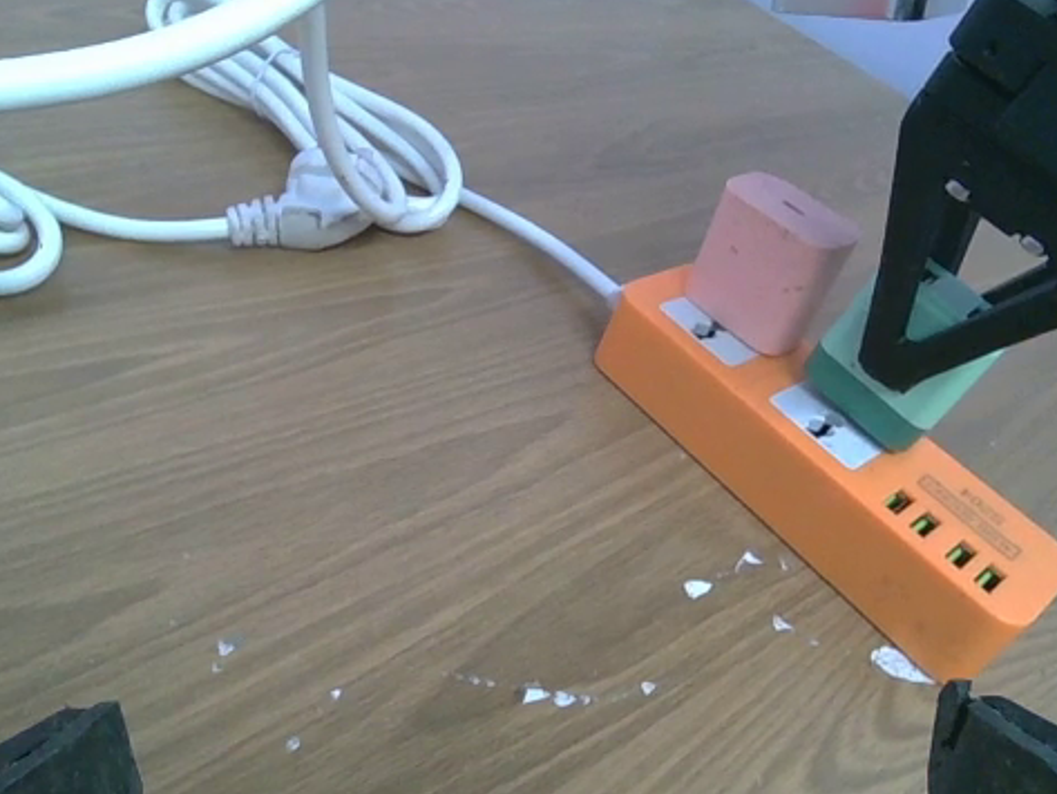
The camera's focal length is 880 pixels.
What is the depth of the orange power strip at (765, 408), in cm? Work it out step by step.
Actual size ≈ 15.4 cm
Edge pixels: (626, 287), (1020, 631)
Size in pixels = √((1020 - 626)² + (631 - 287)²) = 523 px
Distance = focal length · actual size / size in pixels = 880 · 15.4 / 523 = 25.9 cm
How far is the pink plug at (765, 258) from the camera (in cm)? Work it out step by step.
Actual size ≈ 4.7 cm
Edge pixels: (726, 328), (804, 192)
Size in pixels = √((804 - 726)² + (328 - 192)²) = 157 px
Distance = focal length · actual size / size in pixels = 880 · 4.7 / 157 = 26.3 cm
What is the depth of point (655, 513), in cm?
26.9
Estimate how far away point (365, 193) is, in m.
0.28
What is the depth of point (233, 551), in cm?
22.4
